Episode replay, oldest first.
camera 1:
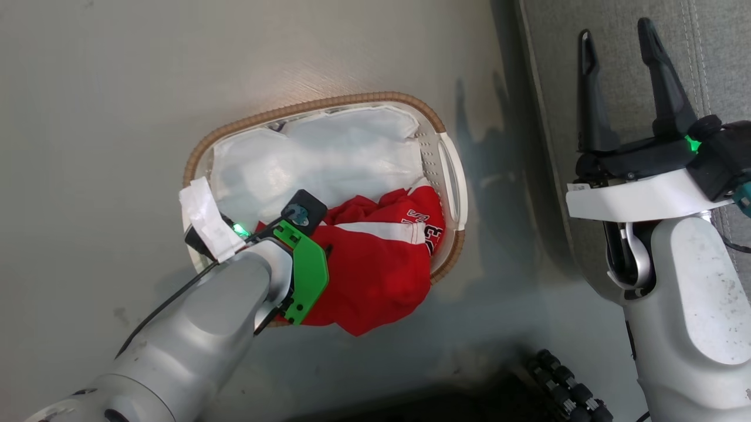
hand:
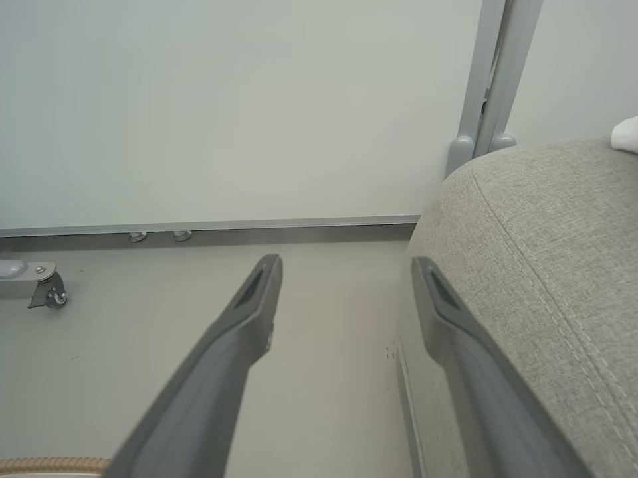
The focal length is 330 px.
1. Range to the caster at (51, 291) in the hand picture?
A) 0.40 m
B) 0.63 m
B) 0.63 m
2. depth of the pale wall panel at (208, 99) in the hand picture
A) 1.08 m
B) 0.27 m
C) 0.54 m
C) 0.54 m
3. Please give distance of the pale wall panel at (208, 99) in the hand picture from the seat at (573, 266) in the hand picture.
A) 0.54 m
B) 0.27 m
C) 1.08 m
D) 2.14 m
A) 0.54 m
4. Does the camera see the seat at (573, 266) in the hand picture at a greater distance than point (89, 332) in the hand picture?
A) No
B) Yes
A) No
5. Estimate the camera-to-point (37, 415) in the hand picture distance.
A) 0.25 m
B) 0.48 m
B) 0.48 m
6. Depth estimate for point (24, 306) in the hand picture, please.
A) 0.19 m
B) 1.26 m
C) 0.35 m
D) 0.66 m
D) 0.66 m
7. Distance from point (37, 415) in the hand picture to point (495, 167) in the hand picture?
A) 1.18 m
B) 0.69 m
B) 0.69 m
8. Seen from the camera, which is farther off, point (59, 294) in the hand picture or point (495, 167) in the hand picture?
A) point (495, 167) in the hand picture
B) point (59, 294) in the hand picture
B) point (59, 294) in the hand picture
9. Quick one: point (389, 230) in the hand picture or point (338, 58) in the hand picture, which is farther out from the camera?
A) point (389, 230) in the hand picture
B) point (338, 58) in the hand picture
A) point (389, 230) in the hand picture
